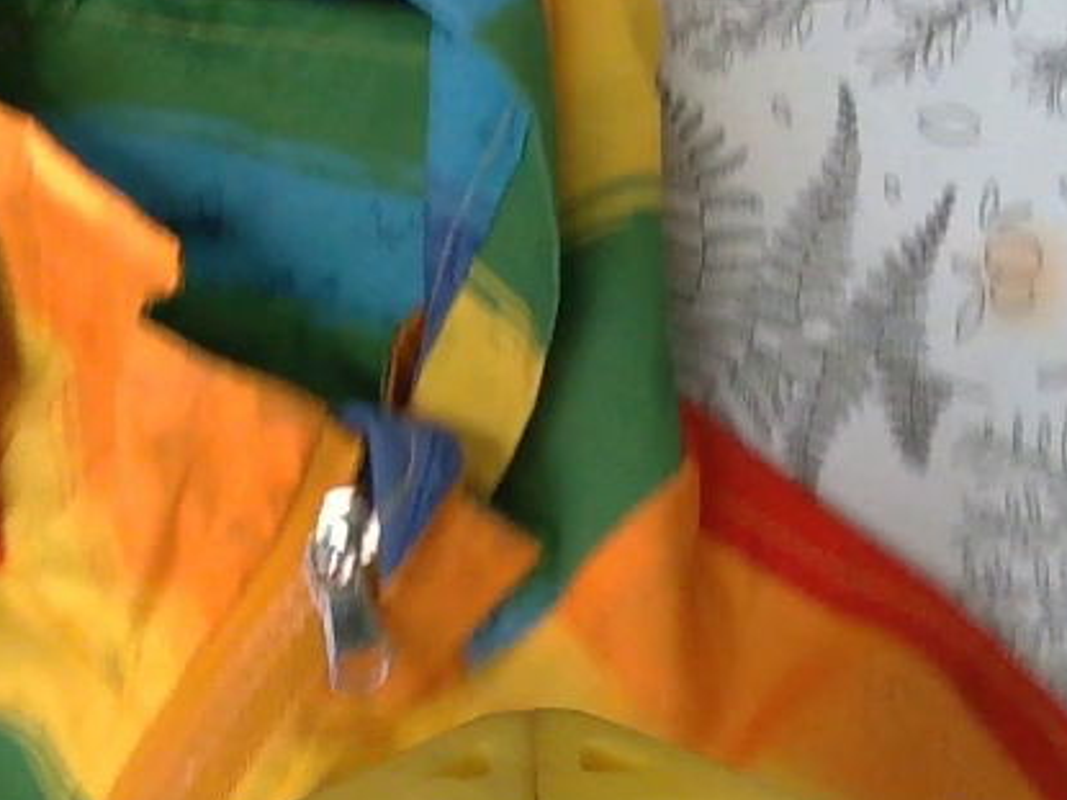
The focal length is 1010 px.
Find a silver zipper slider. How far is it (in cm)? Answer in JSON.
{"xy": [340, 567], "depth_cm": 14.9}
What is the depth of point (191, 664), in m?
0.153
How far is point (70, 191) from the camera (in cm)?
17.3
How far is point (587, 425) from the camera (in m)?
0.158
